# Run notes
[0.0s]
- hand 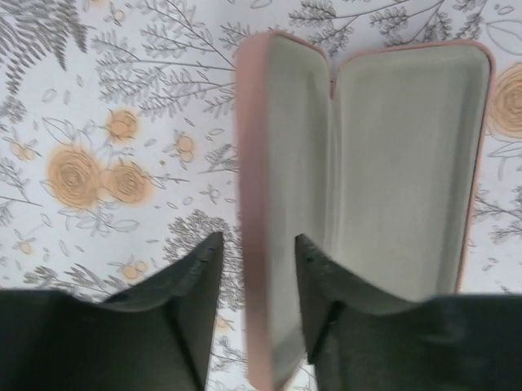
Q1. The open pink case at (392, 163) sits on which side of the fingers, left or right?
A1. right

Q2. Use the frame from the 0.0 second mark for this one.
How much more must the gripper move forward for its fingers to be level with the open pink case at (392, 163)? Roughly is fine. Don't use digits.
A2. fifty-three millimetres

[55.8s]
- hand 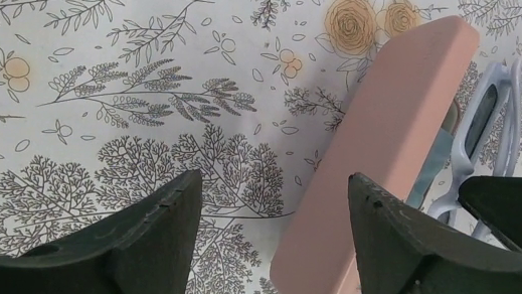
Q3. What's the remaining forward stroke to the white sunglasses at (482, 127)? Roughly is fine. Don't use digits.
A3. sixty-two millimetres

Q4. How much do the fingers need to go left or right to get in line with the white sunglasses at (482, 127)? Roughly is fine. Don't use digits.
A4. right: one hundred seventeen millimetres

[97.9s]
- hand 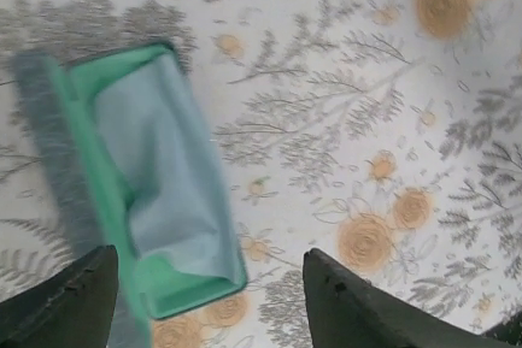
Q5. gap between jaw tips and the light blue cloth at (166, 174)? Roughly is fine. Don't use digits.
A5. one hundred forty-seven millimetres

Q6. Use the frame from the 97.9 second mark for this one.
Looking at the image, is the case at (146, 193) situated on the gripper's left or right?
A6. left

